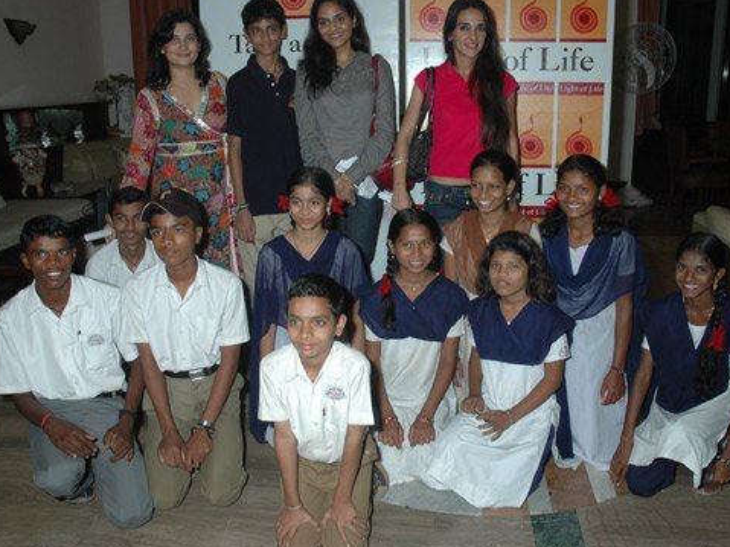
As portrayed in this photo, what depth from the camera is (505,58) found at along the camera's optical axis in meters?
3.69

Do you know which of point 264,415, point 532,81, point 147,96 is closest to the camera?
point 264,415

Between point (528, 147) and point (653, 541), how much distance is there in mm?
2250

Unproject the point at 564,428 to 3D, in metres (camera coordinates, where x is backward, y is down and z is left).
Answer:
(-2.61, 0.58, -0.74)

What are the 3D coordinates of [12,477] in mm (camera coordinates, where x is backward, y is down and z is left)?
(-2623, 743, 1279)

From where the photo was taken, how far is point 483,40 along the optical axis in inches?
111

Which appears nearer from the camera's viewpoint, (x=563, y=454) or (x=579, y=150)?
(x=563, y=454)

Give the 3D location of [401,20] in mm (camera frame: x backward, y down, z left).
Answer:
(-6008, -2148, -312)

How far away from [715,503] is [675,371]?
1.46 feet

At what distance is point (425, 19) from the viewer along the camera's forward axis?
3.69 m

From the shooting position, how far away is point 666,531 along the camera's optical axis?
7.07 ft

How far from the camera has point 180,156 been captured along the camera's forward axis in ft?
9.73

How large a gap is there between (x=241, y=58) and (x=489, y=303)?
2154 millimetres

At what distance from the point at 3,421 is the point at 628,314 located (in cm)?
261

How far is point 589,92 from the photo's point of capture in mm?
3679

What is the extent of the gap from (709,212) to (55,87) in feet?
22.1

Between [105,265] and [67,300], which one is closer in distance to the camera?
[67,300]

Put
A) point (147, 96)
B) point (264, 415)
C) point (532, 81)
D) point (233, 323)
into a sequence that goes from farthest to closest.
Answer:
point (532, 81), point (147, 96), point (233, 323), point (264, 415)

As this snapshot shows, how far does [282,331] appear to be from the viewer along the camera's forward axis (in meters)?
2.65

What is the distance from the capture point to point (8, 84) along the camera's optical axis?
266 inches

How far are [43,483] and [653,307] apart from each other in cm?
211

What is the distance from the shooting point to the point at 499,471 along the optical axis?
2.34 meters

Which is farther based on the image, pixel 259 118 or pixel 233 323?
pixel 259 118
